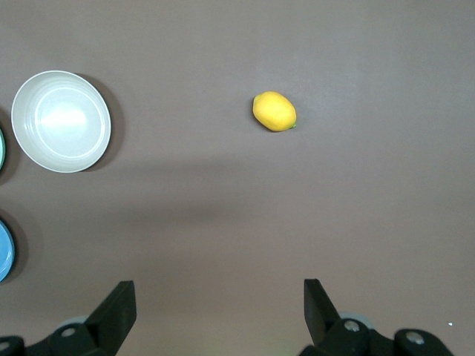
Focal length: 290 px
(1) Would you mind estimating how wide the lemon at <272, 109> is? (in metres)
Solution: roughly 0.076 metres
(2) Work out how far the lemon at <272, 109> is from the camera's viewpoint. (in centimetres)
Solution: Maybe 50.5 centimetres.
